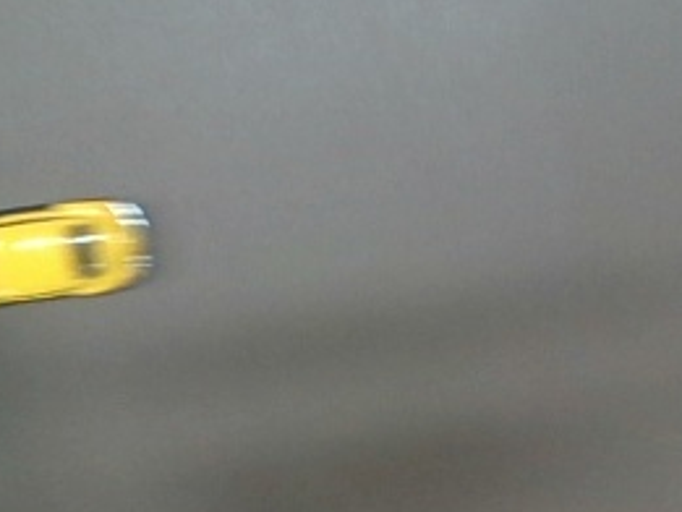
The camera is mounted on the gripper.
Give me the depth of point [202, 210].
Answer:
20.0 in
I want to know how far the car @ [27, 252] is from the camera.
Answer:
19.3 in
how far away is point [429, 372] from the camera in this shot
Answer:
20.3 in
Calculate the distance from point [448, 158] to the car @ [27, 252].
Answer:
8.2 in
